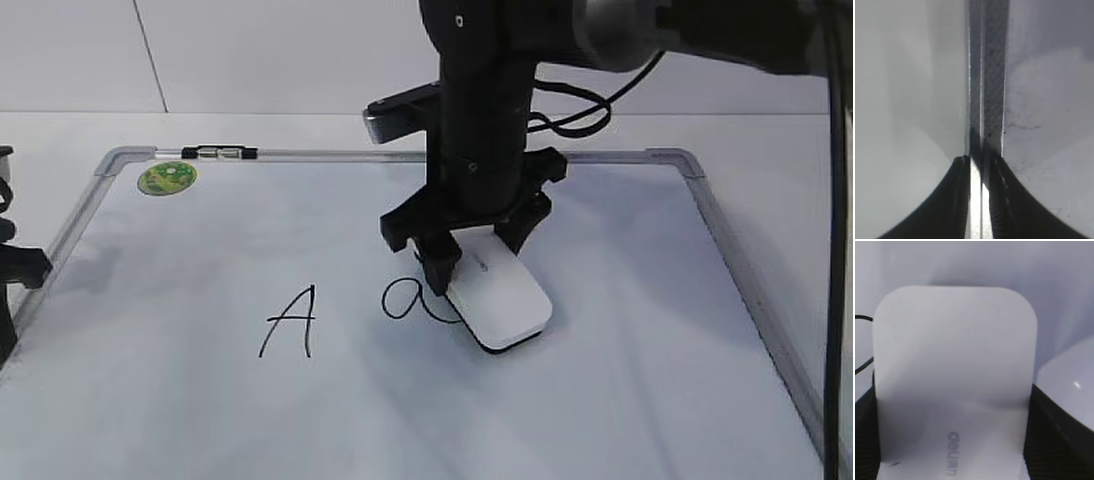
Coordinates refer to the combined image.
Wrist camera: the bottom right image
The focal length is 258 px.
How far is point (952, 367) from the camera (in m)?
0.096
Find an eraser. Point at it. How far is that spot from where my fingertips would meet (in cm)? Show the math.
Where the fingertips would meet: at (952, 398), depth ~ 12.1 cm
Eraser: at (954, 348), depth ~ 9.5 cm
Forward = object depth - fingertip depth = 9.5 - 12.1 = -2.6 cm
Right of the fingertips ~ 0.1 cm
Down from the fingertips ~ -2.4 cm
Total distance = sqrt(forward**2 + right**2 + down**2) = sqrt((-2.6)**2 + 0.1**2 + (-2.4)**2) = 3.5 cm
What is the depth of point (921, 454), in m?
0.105
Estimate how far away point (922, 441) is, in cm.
10.3
